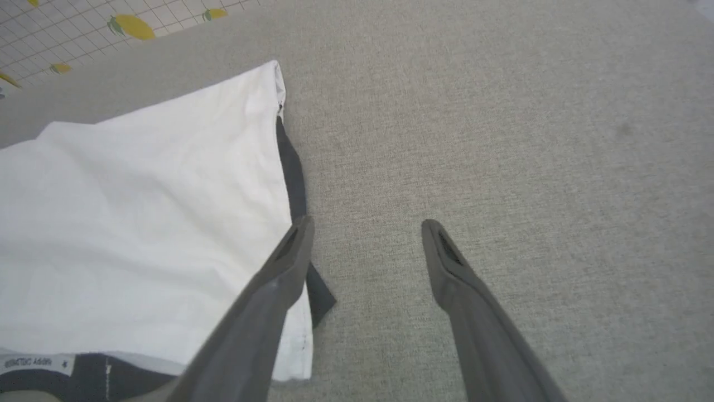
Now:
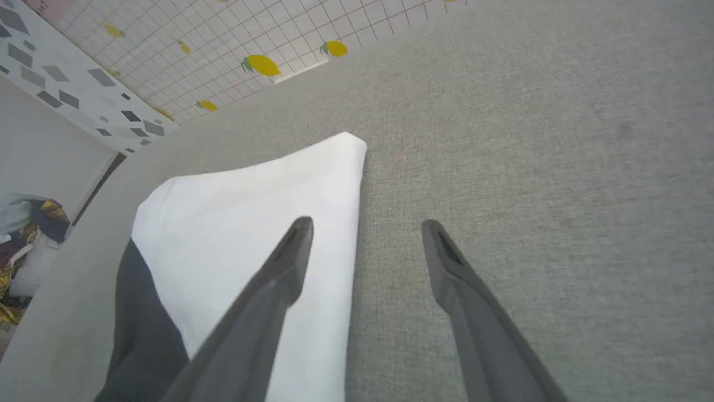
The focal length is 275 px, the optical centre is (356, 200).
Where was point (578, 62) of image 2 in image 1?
[365, 38]
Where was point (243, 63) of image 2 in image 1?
[110, 23]
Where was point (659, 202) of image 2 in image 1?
[382, 126]
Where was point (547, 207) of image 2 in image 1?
[323, 134]
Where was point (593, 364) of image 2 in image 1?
[328, 220]
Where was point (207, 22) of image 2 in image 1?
out of view
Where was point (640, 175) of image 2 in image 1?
[377, 110]
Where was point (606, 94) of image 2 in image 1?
[374, 61]
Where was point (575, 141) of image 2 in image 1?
[349, 91]
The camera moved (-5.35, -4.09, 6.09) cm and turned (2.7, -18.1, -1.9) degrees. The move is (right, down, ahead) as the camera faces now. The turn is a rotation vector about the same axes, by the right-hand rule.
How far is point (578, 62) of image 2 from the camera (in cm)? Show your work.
Same point in image 1: (365, 38)
Lens distortion: small
With the camera's turn undone = (365, 38) rotated by (-2.7, 18.1, 1.9) degrees = (460, 47)
Shift in x = 460 − 578 = -118 px
Pixels from centre = 460 − 356 = 104 px
Depth = (focal length × move right − pixels from centre × move ahead) ÷ shift = (275 × (-5.35) − 104 × 6.09) ÷ (-118) = (-1471.25 − 633.36) ÷ (-118) = -2104.61 ÷ (-118) = 17.8 cm
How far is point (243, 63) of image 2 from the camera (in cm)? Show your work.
Same point in image 1: (110, 23)
Lens distortion: too large to triangulate
Depth ≈ 91.7 cm
